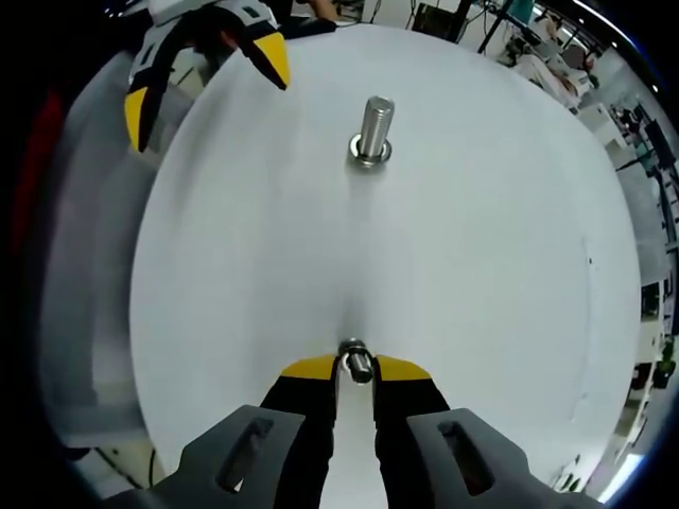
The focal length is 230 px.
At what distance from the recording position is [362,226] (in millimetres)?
172

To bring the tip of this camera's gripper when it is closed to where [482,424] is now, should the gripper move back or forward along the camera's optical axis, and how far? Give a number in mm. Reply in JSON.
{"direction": "back", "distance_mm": 81}

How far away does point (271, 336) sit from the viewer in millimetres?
152

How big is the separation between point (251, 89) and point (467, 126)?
0.876 ft

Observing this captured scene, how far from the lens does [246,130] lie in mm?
187

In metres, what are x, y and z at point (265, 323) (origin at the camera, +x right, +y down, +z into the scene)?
(-0.060, 0.047, 0.153)

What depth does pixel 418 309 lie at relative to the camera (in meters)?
0.16

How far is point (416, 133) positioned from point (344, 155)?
0.08m

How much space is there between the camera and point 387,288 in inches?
6.43

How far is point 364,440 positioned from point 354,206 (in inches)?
7.56

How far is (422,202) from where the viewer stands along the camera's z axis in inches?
7.07

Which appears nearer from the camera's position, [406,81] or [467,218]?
[467,218]

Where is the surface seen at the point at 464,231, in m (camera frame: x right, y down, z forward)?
(0.102, -0.024, 0.177)

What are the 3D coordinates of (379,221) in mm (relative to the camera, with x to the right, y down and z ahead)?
(25, -30, 174)

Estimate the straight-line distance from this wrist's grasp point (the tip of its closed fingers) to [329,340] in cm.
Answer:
3.3

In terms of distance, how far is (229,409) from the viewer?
0.14 meters

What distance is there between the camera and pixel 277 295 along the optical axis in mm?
158

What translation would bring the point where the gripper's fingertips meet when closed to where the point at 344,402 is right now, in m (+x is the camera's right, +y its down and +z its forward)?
(-0.006, 0.045, 0.019)

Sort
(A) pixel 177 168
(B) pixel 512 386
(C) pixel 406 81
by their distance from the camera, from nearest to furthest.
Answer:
(B) pixel 512 386 → (A) pixel 177 168 → (C) pixel 406 81

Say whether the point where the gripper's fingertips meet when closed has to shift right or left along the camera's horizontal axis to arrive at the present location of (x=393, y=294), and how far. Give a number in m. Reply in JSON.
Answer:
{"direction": "right", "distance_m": 0.030}

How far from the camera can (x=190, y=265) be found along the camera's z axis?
0.16 meters

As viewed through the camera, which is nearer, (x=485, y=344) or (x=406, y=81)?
(x=485, y=344)

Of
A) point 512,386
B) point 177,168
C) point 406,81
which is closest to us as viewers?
point 512,386

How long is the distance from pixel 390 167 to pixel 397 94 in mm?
116

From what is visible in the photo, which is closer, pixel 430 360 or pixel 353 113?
pixel 430 360

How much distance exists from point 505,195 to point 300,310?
0.23 meters

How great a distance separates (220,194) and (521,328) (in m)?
0.31
